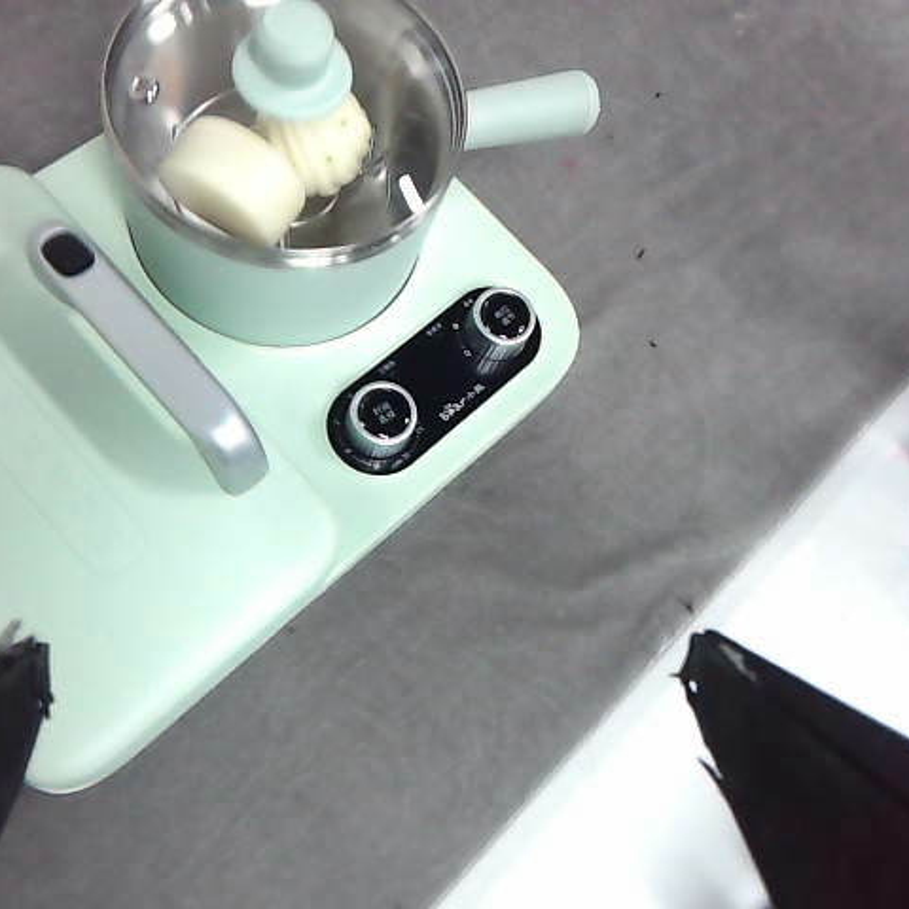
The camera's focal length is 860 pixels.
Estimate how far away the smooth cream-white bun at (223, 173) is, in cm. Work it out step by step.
True span ≈ 6.1 cm
Endpoints: (172, 144), (297, 215)
Span in the image = √((297 - 172)² + (215 - 144)²) = 144 px
Distance from the camera = focal length · true span / span in the image = 860 · 6.1 / 144 = 36.4 cm
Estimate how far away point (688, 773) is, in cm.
45.1
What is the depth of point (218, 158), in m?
0.371
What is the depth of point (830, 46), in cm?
62.9
